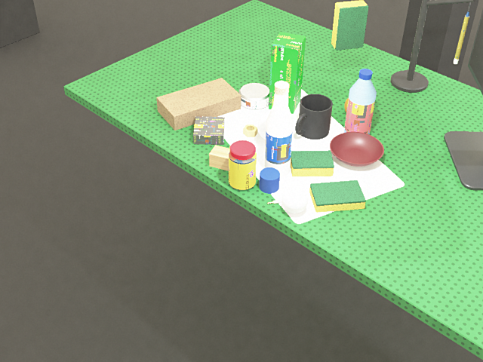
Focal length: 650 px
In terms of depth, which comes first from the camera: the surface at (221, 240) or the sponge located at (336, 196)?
the sponge located at (336, 196)
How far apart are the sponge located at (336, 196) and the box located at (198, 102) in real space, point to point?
46cm
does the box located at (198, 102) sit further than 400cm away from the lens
no
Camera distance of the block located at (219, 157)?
150cm
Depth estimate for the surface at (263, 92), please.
172cm
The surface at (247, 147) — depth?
142cm
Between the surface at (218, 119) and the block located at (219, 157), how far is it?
16cm
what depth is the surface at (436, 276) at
128cm
